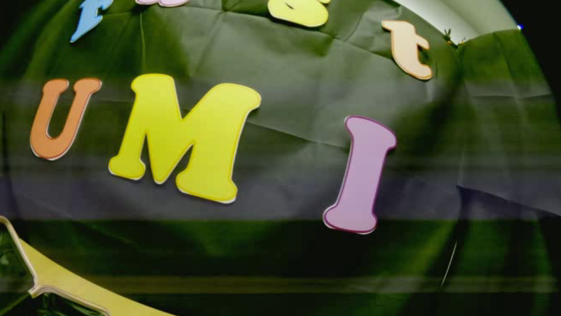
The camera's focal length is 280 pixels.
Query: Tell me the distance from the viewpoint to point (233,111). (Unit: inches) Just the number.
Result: 27
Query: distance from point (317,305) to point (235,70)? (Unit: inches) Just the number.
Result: 30
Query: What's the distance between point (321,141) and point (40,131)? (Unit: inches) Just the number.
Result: 39
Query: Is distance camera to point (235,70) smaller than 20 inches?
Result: Nope.
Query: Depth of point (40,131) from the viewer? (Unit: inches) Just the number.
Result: 30
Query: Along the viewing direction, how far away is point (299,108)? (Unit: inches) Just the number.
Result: 28
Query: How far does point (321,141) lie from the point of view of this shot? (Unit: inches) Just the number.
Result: 27
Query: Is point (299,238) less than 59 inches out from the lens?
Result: Yep.
